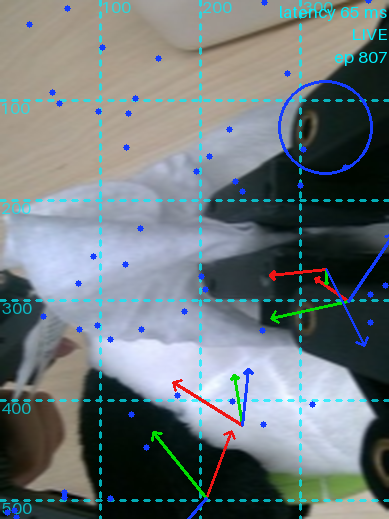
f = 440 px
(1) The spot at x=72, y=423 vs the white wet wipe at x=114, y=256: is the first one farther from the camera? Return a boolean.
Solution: true
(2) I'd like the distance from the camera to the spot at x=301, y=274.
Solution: 0.076 m.
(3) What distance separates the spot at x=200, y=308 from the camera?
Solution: It's about 0.121 m away.
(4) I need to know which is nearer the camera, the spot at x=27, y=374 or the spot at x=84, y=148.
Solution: The nearer one is the spot at x=27, y=374.
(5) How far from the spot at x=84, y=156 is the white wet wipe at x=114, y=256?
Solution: ~0.347 m
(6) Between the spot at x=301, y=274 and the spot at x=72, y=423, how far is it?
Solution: It comes to 0.366 m.
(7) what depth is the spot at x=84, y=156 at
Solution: Estimated at 0.428 m.
